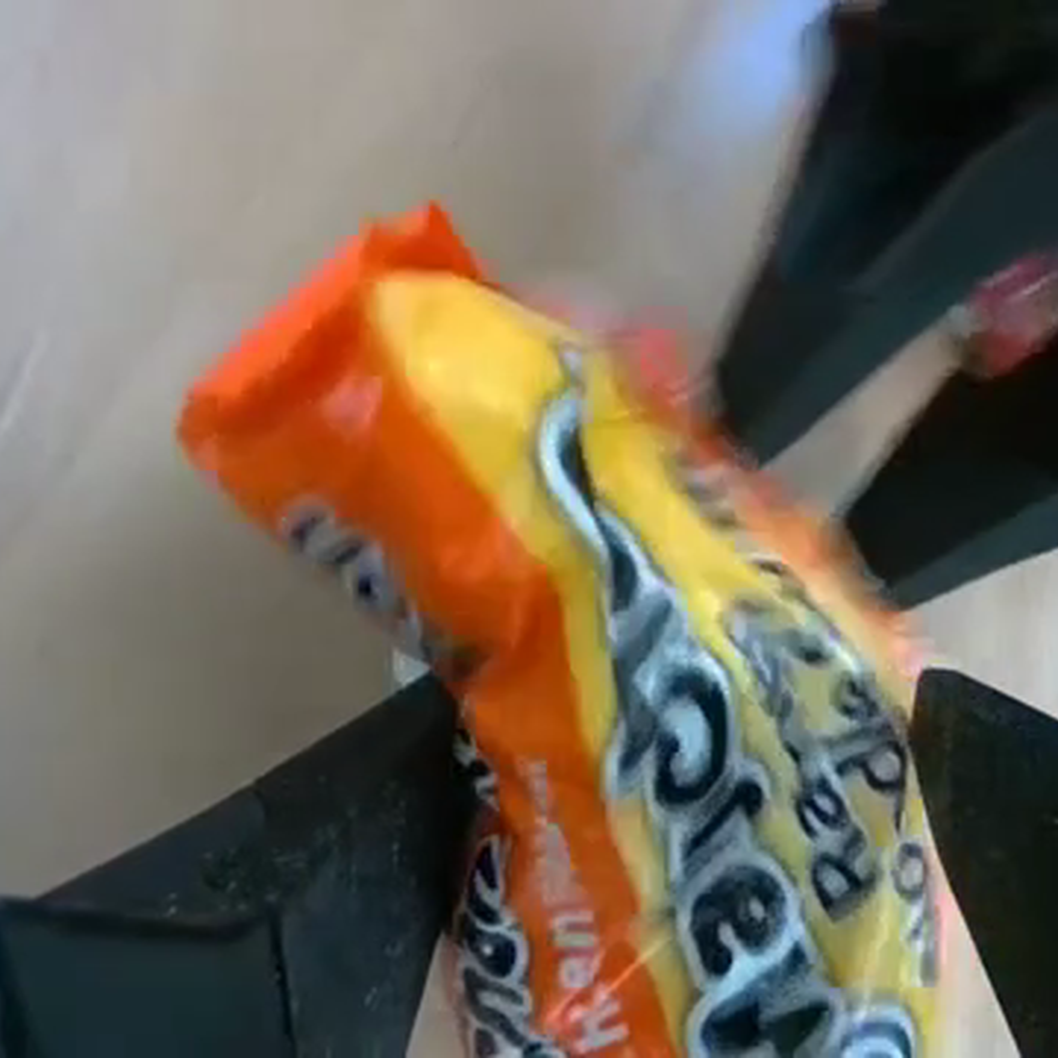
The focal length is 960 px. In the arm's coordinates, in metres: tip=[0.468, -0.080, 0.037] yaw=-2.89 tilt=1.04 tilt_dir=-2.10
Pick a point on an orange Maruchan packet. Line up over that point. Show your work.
Orange Maruchan packet: at (695, 915)
Spot straight below the gripper: (690, 703)
Offset right in the image ≈ -0.013 m
Offset up in the image ≈ -0.022 m
Image right, in the arm's axes = (cos(yaw), sin(yaw)) = (cos(-2.89), sin(-2.89)) = (-0.969, -0.249)
Image up, in the arm's axes = (-sin(yaw), cos(yaw)) = (0.249, -0.969)
Move = offset right × image right + offset up × image up = -0.013 × (-0.969, -0.249) + (-0.022) × (0.249, -0.969) = (0.007, 0.025) m
Goal = tip + move = (0.468, -0.080) + (0.007, 0.025) = (0.475, -0.055) m
Length of the move = √(0.007² + 0.025²) = 0.026 m
Lined up to begin with (within 0.02 m)? 0.026 ≥ 0.02, so no
